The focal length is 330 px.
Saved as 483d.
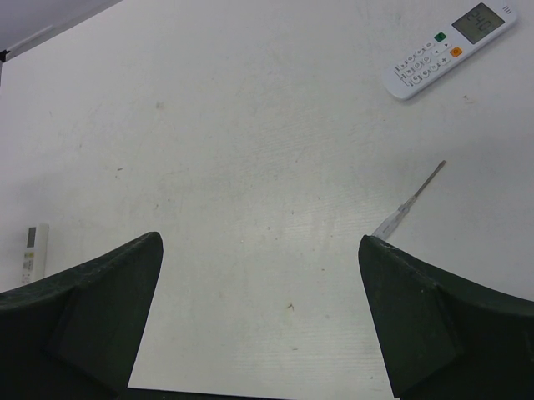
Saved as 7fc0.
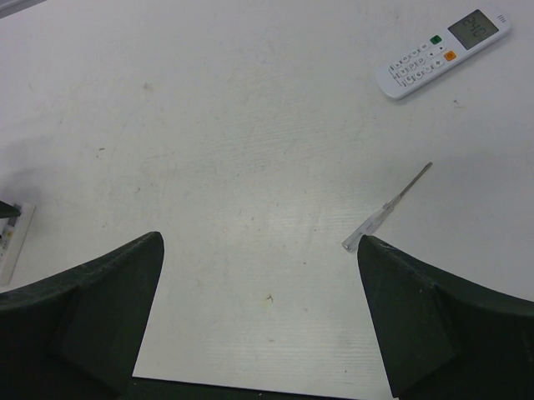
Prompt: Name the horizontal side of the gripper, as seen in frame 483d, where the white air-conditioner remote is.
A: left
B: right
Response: B: right

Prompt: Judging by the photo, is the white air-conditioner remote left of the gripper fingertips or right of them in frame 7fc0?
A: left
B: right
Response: B: right

